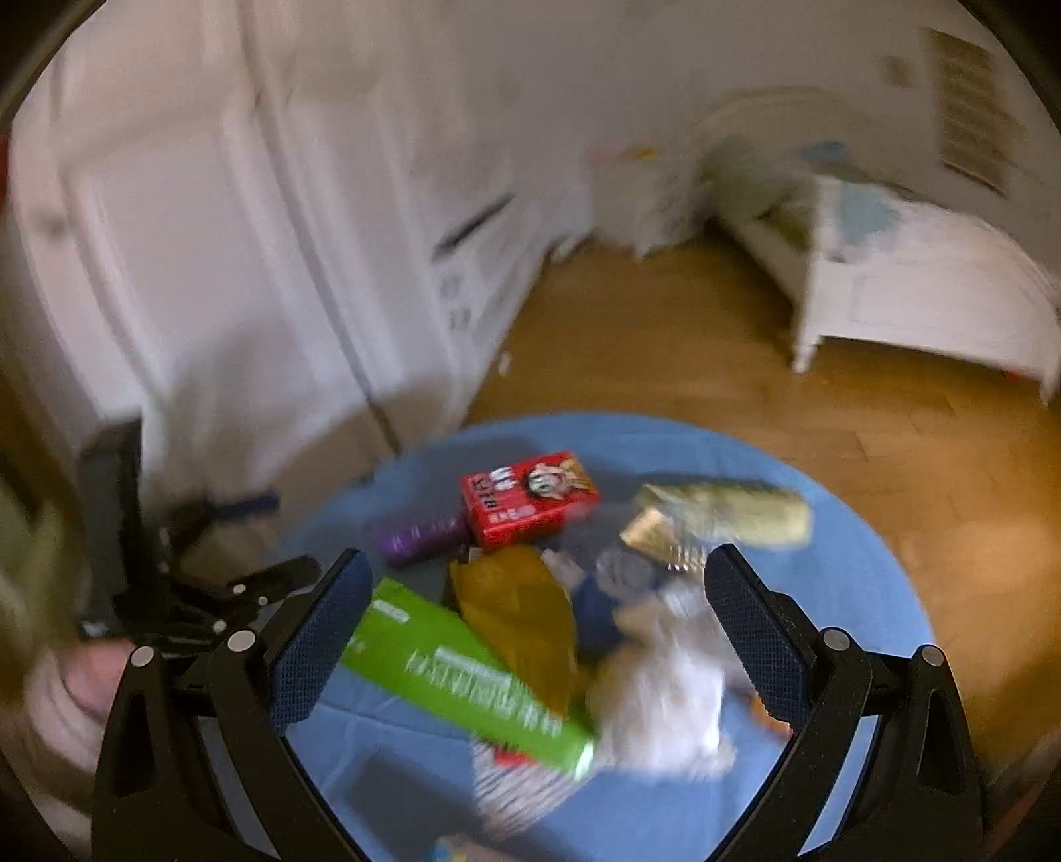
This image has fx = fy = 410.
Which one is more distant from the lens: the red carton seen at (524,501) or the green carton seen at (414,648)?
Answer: The red carton
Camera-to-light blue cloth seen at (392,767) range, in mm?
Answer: Around 193 millimetres
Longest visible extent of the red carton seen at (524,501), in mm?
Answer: Around 92 millimetres
